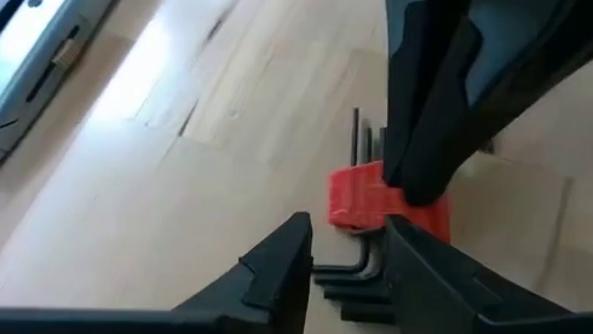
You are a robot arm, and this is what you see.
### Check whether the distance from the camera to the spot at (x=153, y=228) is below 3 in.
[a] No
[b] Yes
[a]

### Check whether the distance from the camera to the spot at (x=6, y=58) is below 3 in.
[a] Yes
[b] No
[b]

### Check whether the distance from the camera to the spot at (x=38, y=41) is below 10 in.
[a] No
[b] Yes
[b]

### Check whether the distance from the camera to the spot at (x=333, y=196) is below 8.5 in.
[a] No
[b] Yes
[b]

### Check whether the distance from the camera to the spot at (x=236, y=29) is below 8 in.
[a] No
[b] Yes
[b]

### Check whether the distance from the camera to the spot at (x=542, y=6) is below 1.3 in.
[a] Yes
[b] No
[b]

